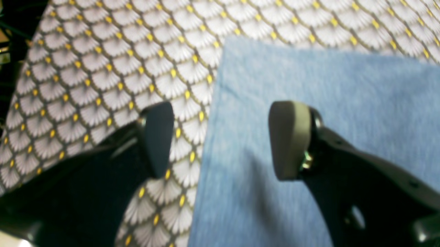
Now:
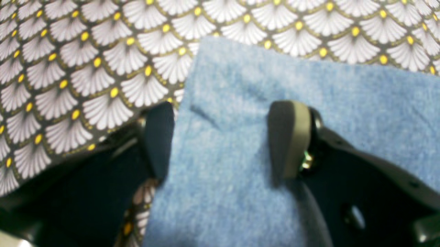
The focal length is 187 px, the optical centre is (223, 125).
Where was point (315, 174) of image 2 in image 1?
on the gripper
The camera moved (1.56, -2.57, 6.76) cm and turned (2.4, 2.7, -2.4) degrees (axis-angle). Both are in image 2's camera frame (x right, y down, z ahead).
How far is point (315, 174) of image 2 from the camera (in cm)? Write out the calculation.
Match in image 1: it moves with the camera, so can't triangulate
Depth by eye ≈ 7.9 cm
